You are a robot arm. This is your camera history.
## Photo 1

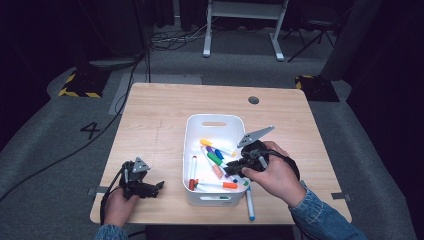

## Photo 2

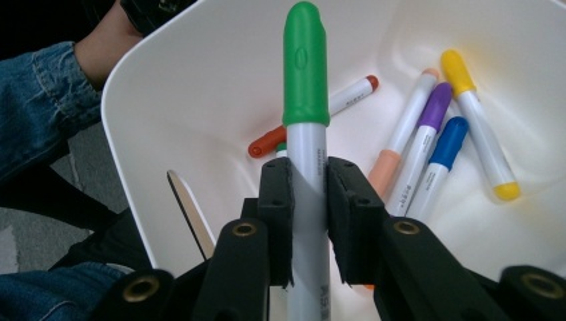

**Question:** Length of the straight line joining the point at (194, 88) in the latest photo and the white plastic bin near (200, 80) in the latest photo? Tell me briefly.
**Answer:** That's roughly 0.7 cm.

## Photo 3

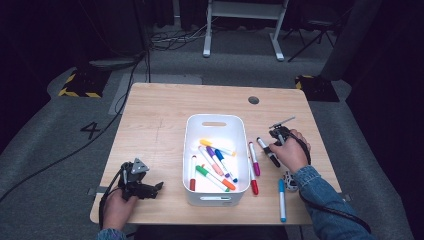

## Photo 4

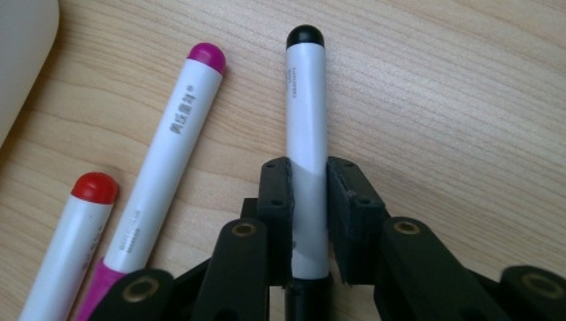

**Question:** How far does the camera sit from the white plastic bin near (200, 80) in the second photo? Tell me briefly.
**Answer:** It's about 19.0 cm away.

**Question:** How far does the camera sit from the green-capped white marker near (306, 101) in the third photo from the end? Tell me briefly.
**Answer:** 9.5 cm from the camera.

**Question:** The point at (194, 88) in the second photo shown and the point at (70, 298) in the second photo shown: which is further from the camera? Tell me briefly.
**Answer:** It would be the point at (70, 298) in the second photo shown.

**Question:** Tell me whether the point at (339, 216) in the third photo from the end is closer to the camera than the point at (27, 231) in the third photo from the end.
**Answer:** yep

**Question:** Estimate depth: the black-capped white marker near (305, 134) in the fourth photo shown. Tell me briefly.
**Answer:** Maybe 8.6 cm.

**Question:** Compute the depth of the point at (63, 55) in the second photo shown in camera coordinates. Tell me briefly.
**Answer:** About 29.1 cm from the camera.

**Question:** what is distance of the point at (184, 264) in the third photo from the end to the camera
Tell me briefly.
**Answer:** Maybe 12.4 cm.

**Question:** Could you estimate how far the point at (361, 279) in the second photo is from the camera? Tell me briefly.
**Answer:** Estimated at 7.4 cm.

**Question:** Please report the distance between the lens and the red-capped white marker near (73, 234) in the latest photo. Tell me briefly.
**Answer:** 10.7 cm.

